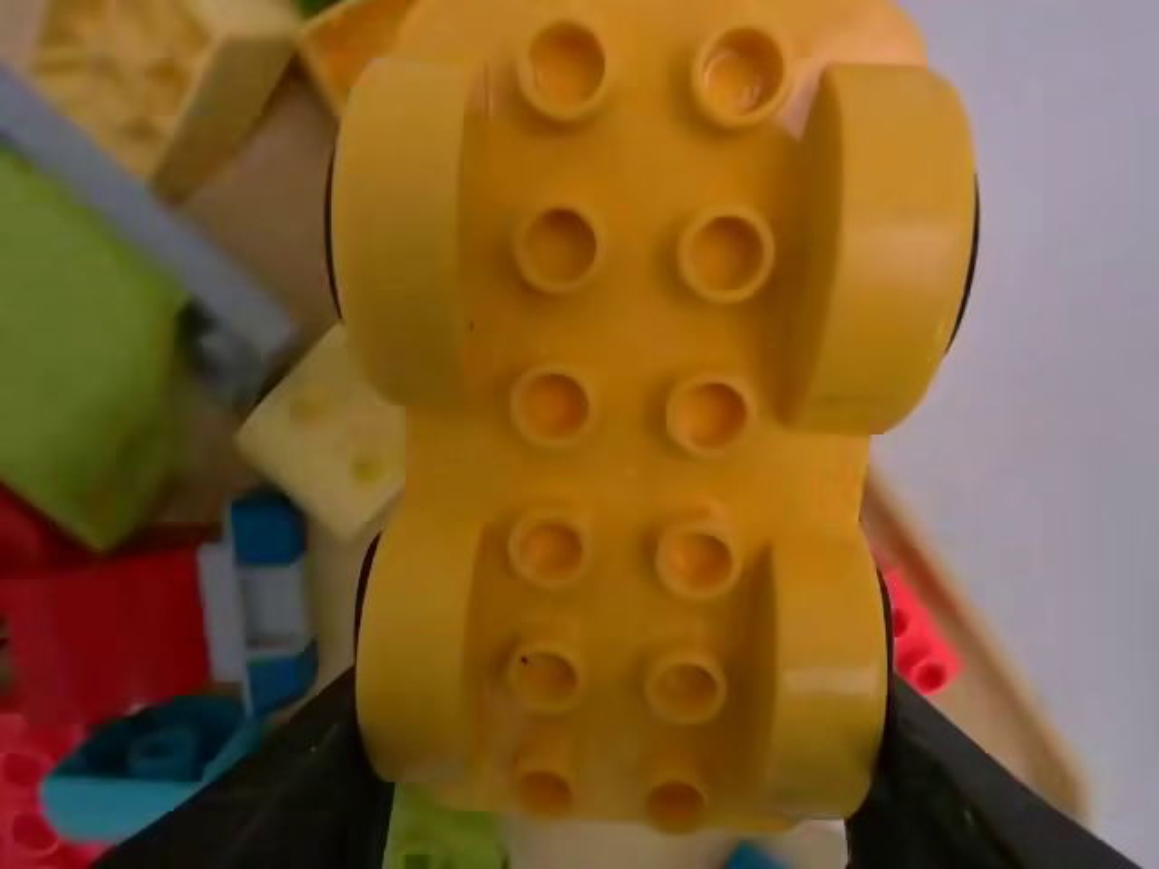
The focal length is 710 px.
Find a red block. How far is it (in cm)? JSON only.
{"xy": [105, 634], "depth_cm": 14.4}
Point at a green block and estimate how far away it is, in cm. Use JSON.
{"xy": [86, 306], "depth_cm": 11.1}
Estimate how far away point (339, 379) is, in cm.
14.1
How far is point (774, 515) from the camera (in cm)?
7.8
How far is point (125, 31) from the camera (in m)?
0.121
